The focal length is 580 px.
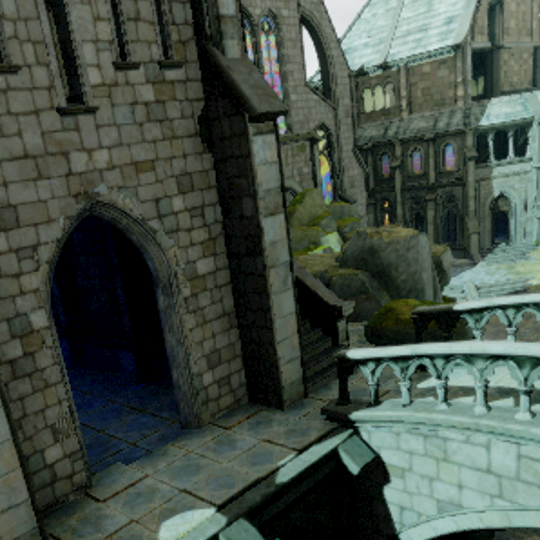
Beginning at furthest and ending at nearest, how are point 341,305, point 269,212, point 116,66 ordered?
point 341,305 > point 269,212 > point 116,66

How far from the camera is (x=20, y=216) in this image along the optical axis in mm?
9028

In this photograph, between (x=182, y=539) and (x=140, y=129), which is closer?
(x=182, y=539)

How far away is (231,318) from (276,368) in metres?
1.49

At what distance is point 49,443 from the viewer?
934 centimetres

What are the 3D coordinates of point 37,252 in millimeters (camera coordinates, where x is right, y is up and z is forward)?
(-3819, 264, 9229)

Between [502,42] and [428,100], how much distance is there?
7318 millimetres

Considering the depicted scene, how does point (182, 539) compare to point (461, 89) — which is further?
point (461, 89)

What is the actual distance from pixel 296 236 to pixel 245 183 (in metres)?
22.8

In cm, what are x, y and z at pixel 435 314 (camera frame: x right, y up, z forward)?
(364, -109, 1354)

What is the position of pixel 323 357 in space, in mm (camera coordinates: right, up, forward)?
(1237, -2180, 14071)

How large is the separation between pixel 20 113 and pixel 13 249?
209 centimetres

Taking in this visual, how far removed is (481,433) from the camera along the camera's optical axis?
31.8 ft

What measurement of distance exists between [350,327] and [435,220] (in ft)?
103

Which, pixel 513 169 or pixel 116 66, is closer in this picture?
pixel 116 66

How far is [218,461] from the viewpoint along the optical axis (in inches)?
416

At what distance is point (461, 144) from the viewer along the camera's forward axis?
44.8 m

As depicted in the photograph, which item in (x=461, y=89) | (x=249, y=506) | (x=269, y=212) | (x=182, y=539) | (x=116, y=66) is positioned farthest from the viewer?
(x=461, y=89)

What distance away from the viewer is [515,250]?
45077 millimetres

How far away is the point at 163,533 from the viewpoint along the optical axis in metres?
8.45

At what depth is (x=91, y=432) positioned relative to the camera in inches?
488

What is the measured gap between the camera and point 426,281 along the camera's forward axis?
1954 cm

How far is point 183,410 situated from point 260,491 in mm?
3156
